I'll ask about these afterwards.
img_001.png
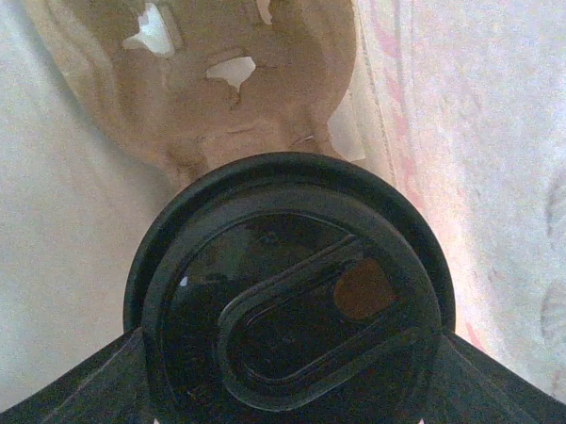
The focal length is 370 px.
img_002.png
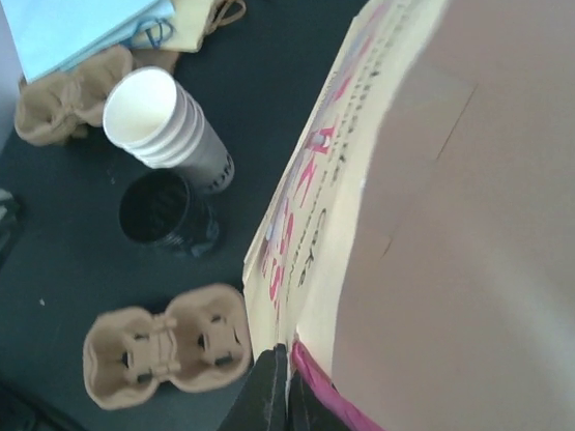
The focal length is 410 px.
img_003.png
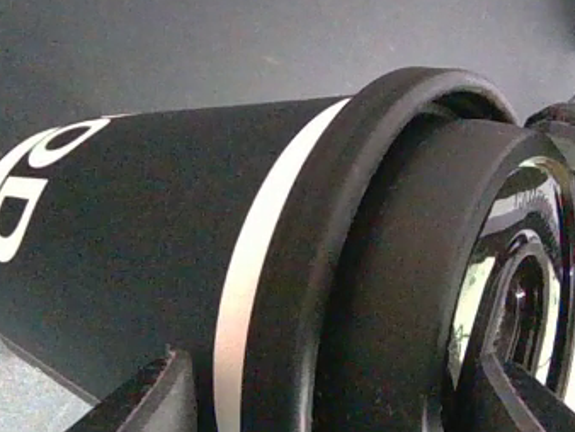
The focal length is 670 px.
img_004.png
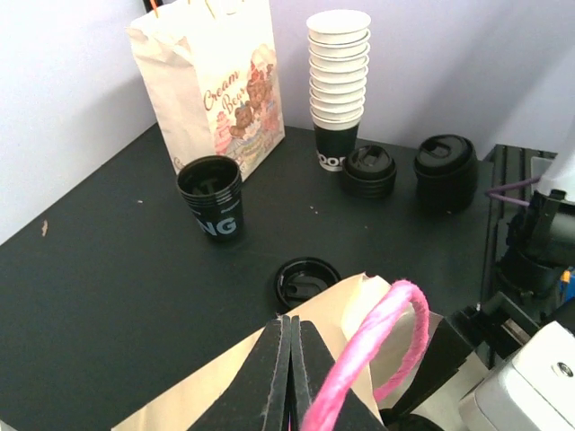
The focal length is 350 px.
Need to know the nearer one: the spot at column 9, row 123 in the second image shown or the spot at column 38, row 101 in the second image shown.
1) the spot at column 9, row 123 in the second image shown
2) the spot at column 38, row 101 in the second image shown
2)

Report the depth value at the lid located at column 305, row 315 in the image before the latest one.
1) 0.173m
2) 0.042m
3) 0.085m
3)

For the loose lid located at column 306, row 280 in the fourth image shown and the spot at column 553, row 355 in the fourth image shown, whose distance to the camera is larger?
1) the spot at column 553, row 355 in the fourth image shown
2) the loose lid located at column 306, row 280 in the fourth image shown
2)

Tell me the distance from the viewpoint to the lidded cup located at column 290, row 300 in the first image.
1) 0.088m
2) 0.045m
1)

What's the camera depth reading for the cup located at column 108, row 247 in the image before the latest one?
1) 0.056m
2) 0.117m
2)

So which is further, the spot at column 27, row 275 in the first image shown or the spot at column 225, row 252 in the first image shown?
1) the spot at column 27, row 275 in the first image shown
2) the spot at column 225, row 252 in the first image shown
1)

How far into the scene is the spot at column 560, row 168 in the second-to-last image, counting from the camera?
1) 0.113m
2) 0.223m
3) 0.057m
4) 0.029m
1)

